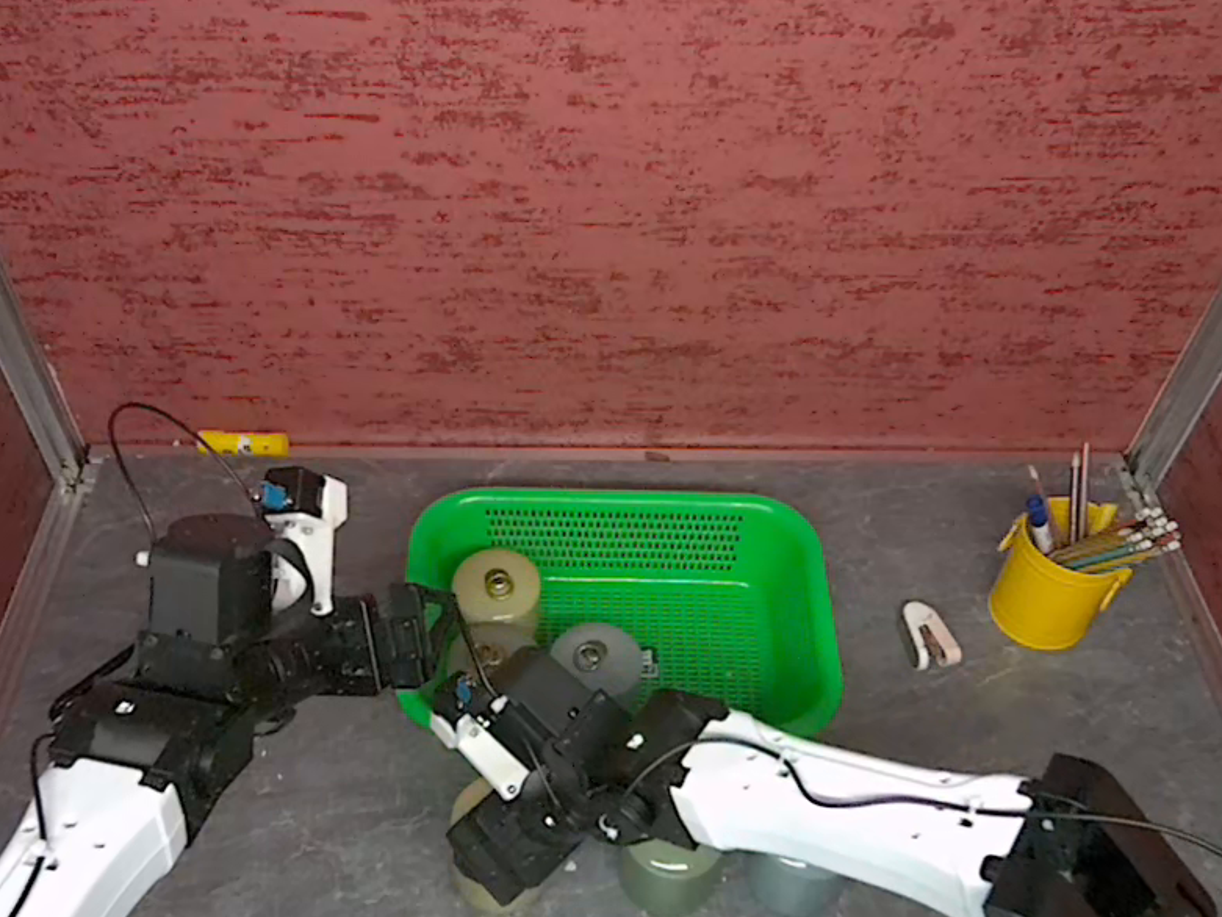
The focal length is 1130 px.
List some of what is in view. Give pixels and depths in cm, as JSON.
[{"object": "grey tea canister", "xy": [617, 659], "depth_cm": 95.3}, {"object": "small white stapler", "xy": [920, 620], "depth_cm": 107.3}, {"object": "yellow pen cup", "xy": [1049, 596], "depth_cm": 102.6}, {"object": "blue pen in cup", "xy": [1038, 514], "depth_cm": 103.2}]
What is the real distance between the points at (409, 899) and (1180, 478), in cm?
93.7
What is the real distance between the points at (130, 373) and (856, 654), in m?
0.798
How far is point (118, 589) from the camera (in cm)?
111.9
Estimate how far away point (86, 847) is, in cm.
50.8
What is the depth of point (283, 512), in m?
0.704
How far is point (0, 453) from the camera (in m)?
1.145
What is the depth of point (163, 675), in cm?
60.8
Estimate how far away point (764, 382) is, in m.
1.200
